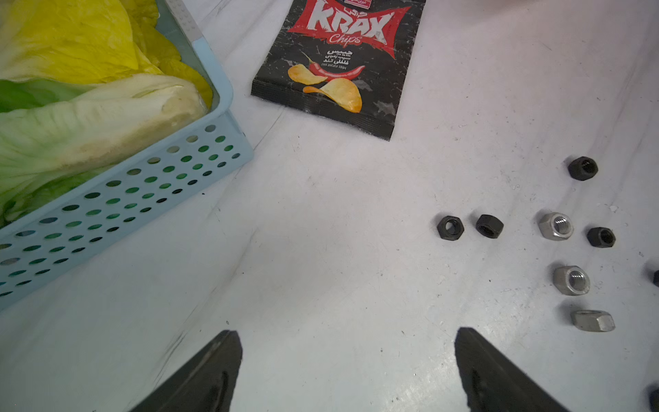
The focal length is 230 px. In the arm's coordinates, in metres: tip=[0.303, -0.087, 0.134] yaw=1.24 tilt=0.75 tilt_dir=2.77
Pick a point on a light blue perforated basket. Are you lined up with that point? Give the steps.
Light blue perforated basket: at (65, 232)
Spot straight below the gripper: (332, 304)
Error right in the image ≈ -0.200 m
Error up in the image ≈ 0.052 m
Image right, in the arm's axes = (cos(yaw), sin(yaw)) = (cos(1.24), sin(1.24)) = (0.325, 0.946)
Image up, in the arm's axes = (-sin(yaw), cos(yaw)) = (-0.946, 0.325)
Move = error right * image right + error up * image up = -0.200 * (0.325, 0.946) + 0.052 * (-0.946, 0.325) = (-0.114, -0.172) m
Goal = tip + move = (0.303, -0.087) + (-0.114, -0.172) = (0.189, -0.259) m
Length of the move = sqrt((-0.114)^2 + (-0.172)^2) = 0.206 m
Lined up (within 0.02 m)? 0.206 >= 0.02, so no
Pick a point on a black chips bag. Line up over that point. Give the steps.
Black chips bag: at (333, 70)
Spot straight below the gripper: (332, 304)
Error right in the image ≈ -0.001 m
Error up in the image ≈ 0.225 m
Image right, in the arm's axes = (cos(yaw), sin(yaw)) = (cos(1.24), sin(1.24)) = (0.325, 0.946)
Image up, in the arm's axes = (-sin(yaw), cos(yaw)) = (-0.946, 0.325)
Move = error right * image right + error up * image up = -0.001 * (0.325, 0.946) + 0.225 * (-0.946, 0.325) = (-0.213, 0.072) m
Goal = tip + move = (0.303, -0.087) + (-0.213, 0.072) = (0.090, -0.015) m
Length of the move = sqrt((-0.213)^2 + 0.072^2) = 0.225 m
Lined up before moving (within 0.02 m)? 0.225 >= 0.02, so no
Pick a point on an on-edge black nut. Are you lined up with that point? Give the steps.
On-edge black nut: at (488, 225)
Spot straight below the gripper: (332, 304)
Error right in the image ≈ 0.145 m
Error up in the image ≈ 0.066 m
Image right, in the arm's axes = (cos(yaw), sin(yaw)) = (cos(1.24), sin(1.24)) = (0.325, 0.946)
Image up, in the arm's axes = (-sin(yaw), cos(yaw)) = (-0.946, 0.325)
Move = error right * image right + error up * image up = 0.145 * (0.325, 0.946) + 0.066 * (-0.946, 0.325) = (-0.015, 0.159) m
Goal = tip + move = (0.303, -0.087) + (-0.015, 0.159) = (0.288, 0.072) m
Length of the move = sqrt((-0.015)^2 + 0.159^2) = 0.160 m
Lined up (within 0.02 m)? 0.160 >= 0.02, so no
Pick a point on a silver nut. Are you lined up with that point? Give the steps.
Silver nut: at (570, 279)
Spot straight below the gripper: (332, 304)
Error right in the image ≈ 0.229 m
Error up in the image ≈ 0.020 m
Image right, in the arm's axes = (cos(yaw), sin(yaw)) = (cos(1.24), sin(1.24)) = (0.325, 0.946)
Image up, in the arm's axes = (-sin(yaw), cos(yaw)) = (-0.946, 0.325)
Move = error right * image right + error up * image up = 0.229 * (0.325, 0.946) + 0.020 * (-0.946, 0.325) = (0.056, 0.223) m
Goal = tip + move = (0.303, -0.087) + (0.056, 0.223) = (0.359, 0.136) m
Length of the move = sqrt(0.056^2 + 0.223^2) = 0.230 m
Lined up (within 0.02 m)? 0.230 >= 0.02, so no
